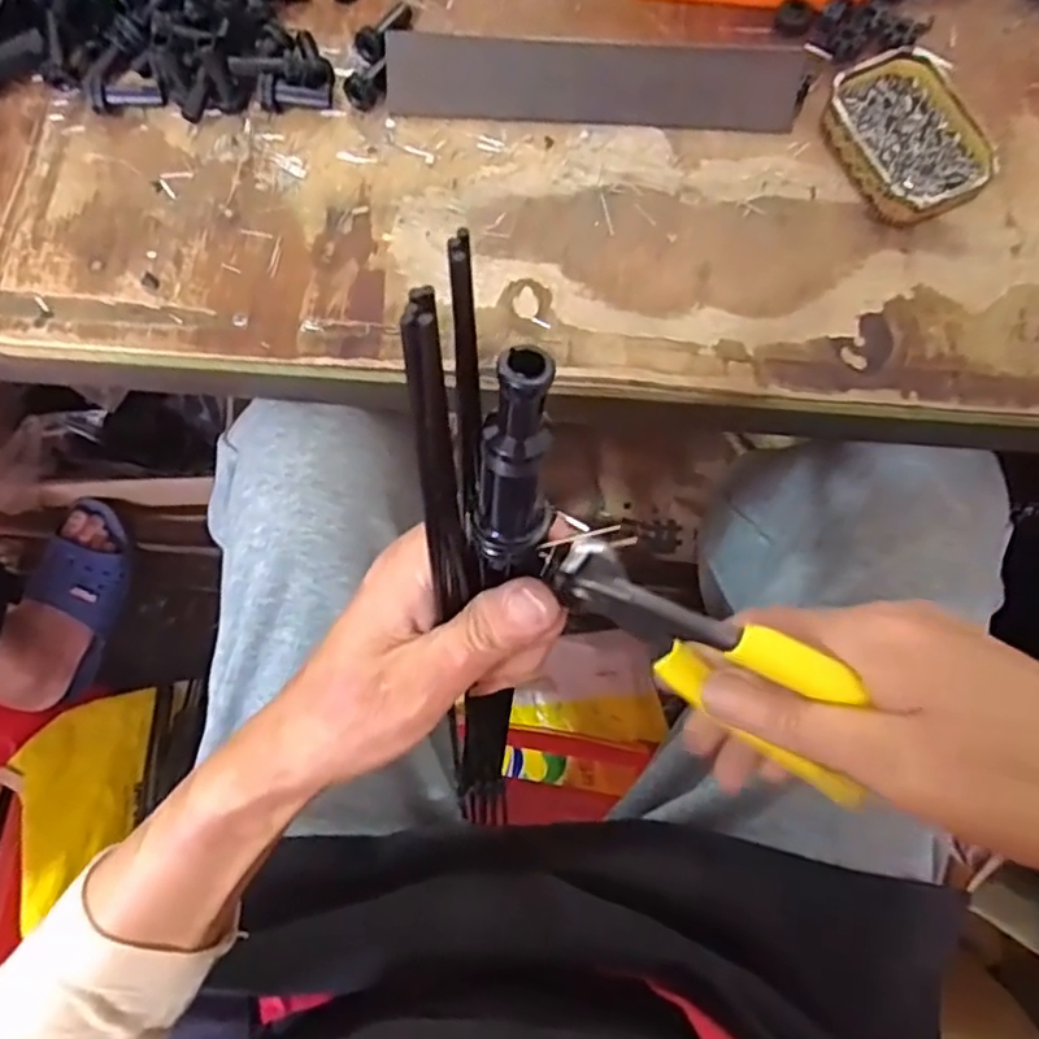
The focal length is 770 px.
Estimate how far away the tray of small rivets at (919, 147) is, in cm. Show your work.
Opposite edges: (864, 61), (946, 212)
Actual span ≈ 8.9 cm
Apparent span = √((946 − 864)² + (212 − 61)²) = 172 px
Depth = focal length × actual span ÷ apparent span = 770 × 8.9 ÷ 172 = 39.8 cm
